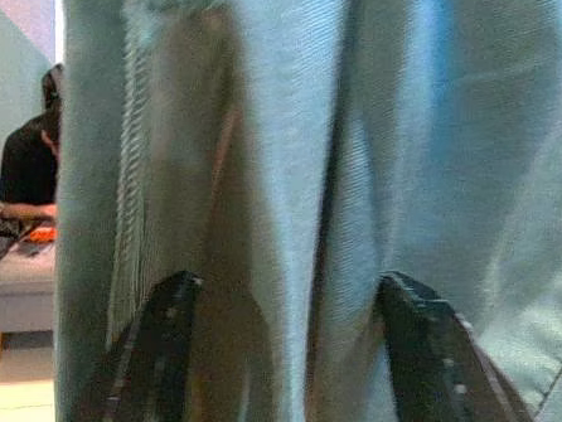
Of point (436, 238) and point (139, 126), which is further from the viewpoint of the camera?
point (436, 238)

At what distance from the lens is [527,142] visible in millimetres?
106

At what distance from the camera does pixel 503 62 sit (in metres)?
0.099

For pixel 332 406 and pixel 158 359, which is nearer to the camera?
pixel 158 359

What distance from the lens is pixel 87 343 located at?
8.9 cm

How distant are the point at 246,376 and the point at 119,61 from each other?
0.193 ft

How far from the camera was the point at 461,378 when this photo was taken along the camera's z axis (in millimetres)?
78

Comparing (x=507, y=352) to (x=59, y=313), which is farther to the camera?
(x=507, y=352)

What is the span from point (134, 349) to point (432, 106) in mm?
70

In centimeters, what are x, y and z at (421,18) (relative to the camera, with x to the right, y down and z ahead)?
(2.4, -3.3, 9.0)

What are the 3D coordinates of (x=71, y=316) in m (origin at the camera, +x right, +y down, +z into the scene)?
(-0.037, 0.018, 0.088)

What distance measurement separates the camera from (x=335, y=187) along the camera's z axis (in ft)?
0.311

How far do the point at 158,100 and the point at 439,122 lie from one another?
55 millimetres

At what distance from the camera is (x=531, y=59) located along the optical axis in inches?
3.88

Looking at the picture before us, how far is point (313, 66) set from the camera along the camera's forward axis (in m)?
0.081

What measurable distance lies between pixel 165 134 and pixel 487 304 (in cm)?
8.6

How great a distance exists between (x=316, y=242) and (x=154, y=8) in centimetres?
4.9

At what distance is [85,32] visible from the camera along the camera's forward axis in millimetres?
74

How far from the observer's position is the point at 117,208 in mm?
84

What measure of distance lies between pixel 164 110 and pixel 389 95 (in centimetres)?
3.9

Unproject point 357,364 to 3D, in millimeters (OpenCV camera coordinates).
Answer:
(15, 31, 104)
